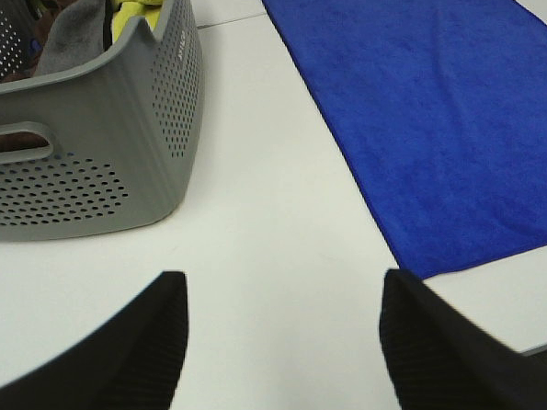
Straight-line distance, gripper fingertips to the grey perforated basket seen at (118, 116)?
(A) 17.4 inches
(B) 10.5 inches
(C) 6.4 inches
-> (B) 10.5 inches
